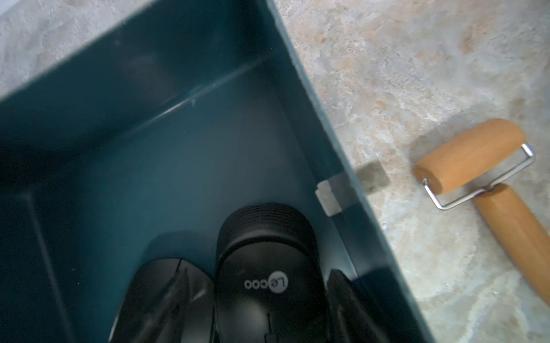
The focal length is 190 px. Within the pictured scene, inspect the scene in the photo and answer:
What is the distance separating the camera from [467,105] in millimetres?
163

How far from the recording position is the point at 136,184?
141 mm

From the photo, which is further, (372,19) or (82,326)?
(372,19)

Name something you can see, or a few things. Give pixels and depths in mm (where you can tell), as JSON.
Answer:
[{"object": "drawer", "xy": [89, 89], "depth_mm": 104}, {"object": "black mouse", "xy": [265, 267]}, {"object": "wooden roller", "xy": [470, 160], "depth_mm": 138}]

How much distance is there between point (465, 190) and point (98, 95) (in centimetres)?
27.1

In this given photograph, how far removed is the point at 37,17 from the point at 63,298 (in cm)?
36.4

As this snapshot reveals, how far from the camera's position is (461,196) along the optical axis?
16.0 centimetres

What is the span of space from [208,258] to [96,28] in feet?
1.033

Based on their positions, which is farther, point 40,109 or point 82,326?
point 82,326

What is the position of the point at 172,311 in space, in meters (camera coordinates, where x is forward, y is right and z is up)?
(0.078, -0.037, -0.052)

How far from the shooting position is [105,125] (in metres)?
0.128

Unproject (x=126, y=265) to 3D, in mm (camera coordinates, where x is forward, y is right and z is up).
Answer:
(141, -100, -64)

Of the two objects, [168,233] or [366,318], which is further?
[168,233]

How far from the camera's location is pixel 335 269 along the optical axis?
0.088m

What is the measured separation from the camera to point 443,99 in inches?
6.56

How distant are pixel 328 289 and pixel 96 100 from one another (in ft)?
0.521

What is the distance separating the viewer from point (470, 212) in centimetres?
16.0

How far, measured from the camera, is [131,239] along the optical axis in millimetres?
140
